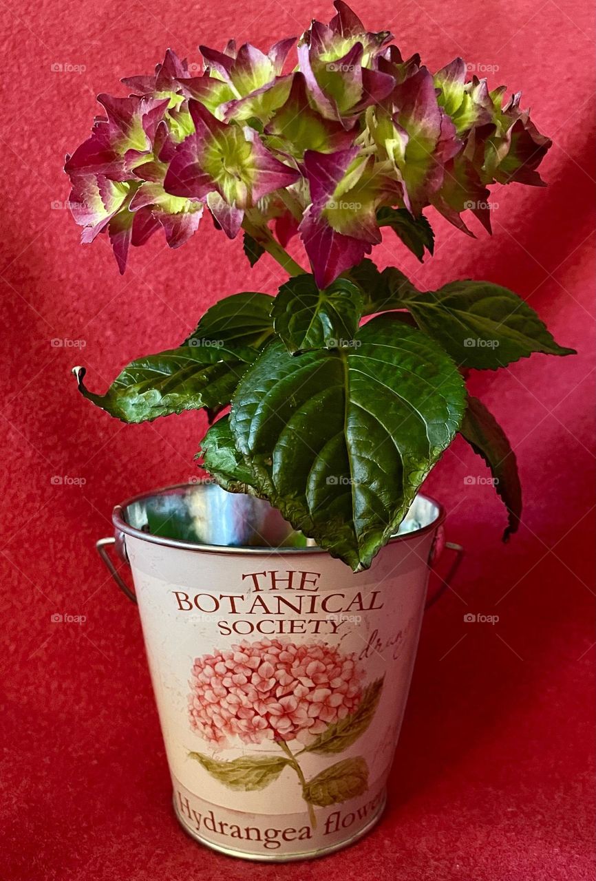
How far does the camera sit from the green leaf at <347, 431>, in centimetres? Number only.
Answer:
48.0
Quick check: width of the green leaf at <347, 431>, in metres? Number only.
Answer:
0.080
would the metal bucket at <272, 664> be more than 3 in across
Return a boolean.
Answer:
True
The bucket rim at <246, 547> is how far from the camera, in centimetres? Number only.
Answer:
52.4
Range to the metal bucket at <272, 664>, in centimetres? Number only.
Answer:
54.1
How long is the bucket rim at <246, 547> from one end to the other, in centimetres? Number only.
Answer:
12.7
